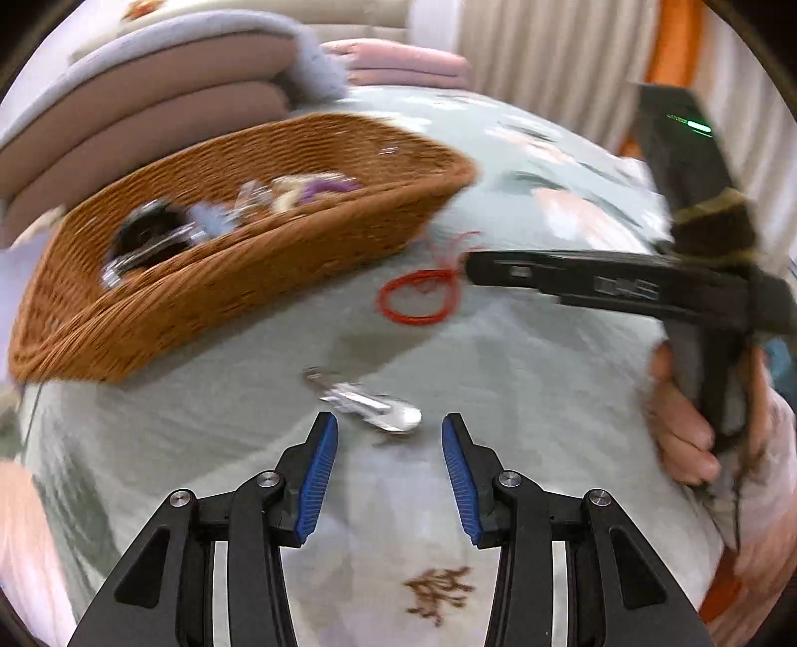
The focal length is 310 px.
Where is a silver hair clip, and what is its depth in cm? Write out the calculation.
Position in the image: (371, 406)
Edges: (312, 385), (418, 425)
Span in pixels = sqrt((418 - 312)^2 + (425 - 385)^2) = 113 px
Real span ≈ 5.1 cm
Depth = focal length * real span / span in pixels = 310 * 5.1 / 113 = 14.0 cm
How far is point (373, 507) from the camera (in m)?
0.109
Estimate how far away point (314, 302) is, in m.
0.168
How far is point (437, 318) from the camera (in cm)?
16.6
